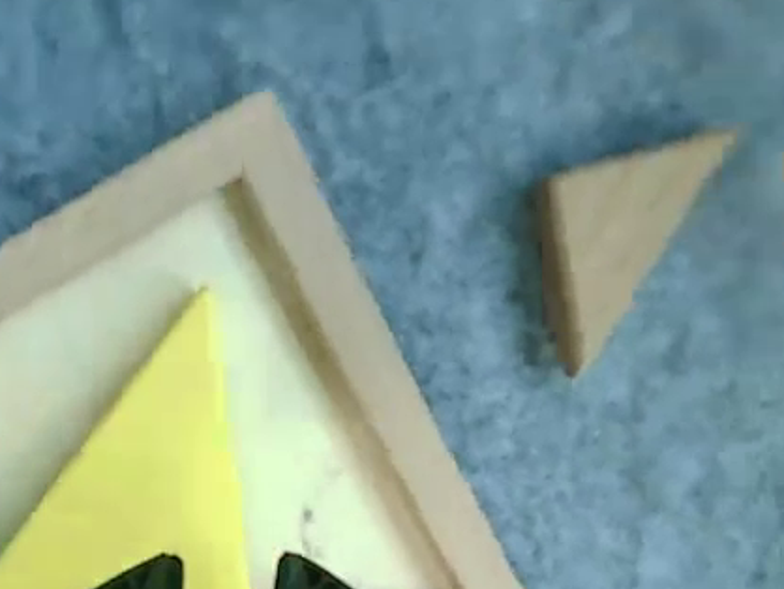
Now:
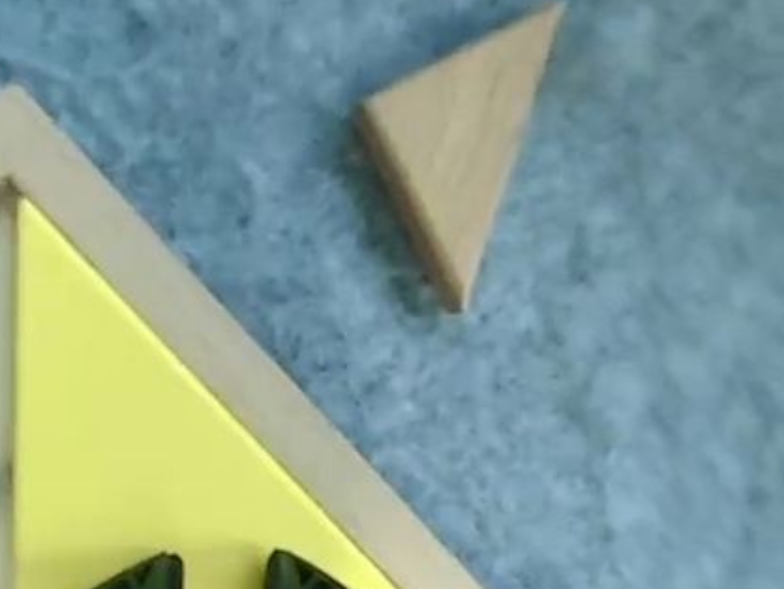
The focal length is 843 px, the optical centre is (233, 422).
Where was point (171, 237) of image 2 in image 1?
[354, 256]
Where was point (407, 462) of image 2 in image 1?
[493, 489]
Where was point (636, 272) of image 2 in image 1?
[719, 373]
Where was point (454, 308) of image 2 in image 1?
[571, 371]
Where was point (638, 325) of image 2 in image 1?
[708, 416]
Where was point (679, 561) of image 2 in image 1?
out of view
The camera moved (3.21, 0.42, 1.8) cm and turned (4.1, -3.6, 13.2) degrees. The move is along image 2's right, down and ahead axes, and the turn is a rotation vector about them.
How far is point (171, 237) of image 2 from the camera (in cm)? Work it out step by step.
Same point in image 1: (354, 256)
Lens distortion: small
Without the rotation = (354, 256) rotated by (-4.1, 3.6, -13.2) degrees = (372, 287)
Parallax in x = 372 - 171 = 201 px
Pixels from centre = 372 - 233 = 139 px
Depth = (focal length · move right - pixels from centre · move ahead) / parallax = (843 · 3.21 - 139 · 1.8) / 201 = (2706.03 - 250.2) / 201 = 2455.83 / 201 = 12.2 cm
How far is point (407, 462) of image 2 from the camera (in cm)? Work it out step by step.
Same point in image 1: (493, 489)
Lens distortion: small
Without the rotation = (493, 489) rotated by (-4.1, 3.6, -13.2) degrees = (569, 482)
Parallax in x = 569 - 407 = 162 px
Pixels from centre = 569 - 233 = 336 px
Depth = (focal length · move right - pixels from centre · move ahead) / parallax = (843 · 3.21 - 336 · 1.8) / 162 = (2706.03 - 604.8) / 162 = 2101.23 / 162 = 13.0 cm
